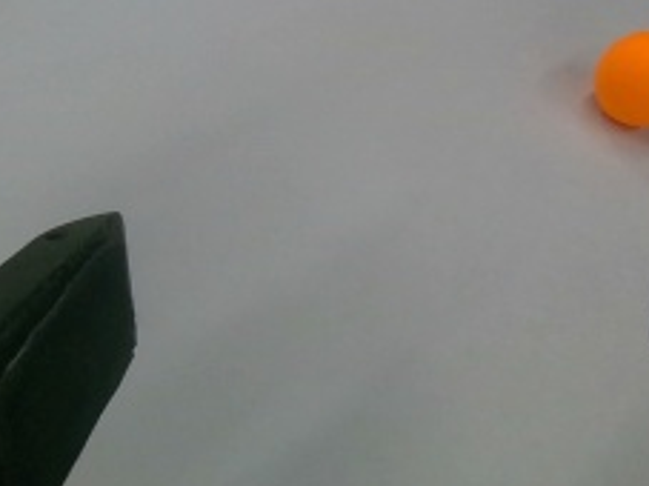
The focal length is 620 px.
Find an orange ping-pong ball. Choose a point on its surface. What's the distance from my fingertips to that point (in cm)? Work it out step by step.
Where the fingertips would meet: pixel (388, 238), depth ≈ 11.2 cm
Orange ping-pong ball: pixel (644, 81), depth ≈ 25.0 cm
Ahead = object depth - fingertip depth = 25.0 - 11.2 = 13.8 cm
Right of the fingertips ≈ 11.7 cm
Down from the fingertips ≈ -5.5 cm
Straight-line distance = √(ahead² + right² + down²) = √(13.8² + 11.7² + (-5.5)²) = 18.9 cm
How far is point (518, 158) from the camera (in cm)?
25.3
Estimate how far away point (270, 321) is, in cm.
19.5
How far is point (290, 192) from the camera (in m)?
0.226
